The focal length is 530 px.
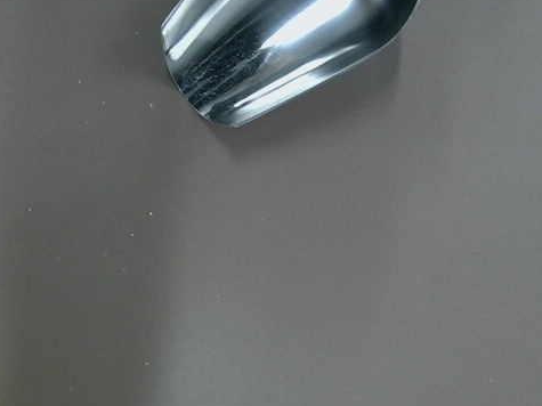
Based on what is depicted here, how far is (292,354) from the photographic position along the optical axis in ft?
1.023

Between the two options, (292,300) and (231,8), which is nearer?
(231,8)

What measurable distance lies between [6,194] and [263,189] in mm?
150

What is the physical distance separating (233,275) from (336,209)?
7.1 centimetres

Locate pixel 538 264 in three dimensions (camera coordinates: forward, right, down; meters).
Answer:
(0.314, 0.153, 0.035)

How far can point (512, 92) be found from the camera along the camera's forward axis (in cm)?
30.8

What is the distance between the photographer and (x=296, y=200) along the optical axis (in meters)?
0.307

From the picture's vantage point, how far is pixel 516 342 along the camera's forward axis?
0.316 meters

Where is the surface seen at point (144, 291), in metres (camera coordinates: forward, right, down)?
(0.307, -0.074, 0.051)

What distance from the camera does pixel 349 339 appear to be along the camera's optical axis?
0.312 metres

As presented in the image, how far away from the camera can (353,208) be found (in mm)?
309

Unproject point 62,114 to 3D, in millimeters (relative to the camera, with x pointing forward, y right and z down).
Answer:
(300, -122, -51)

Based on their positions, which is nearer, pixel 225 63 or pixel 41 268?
pixel 225 63

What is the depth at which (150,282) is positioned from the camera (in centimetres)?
30.7

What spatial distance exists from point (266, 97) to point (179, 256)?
0.342 ft

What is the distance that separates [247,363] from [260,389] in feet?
0.056

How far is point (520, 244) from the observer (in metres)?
0.313

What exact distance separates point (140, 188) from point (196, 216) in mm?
36

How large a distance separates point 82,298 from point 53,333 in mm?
27

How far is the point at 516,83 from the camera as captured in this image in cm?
30.8

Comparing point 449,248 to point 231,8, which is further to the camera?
point 449,248
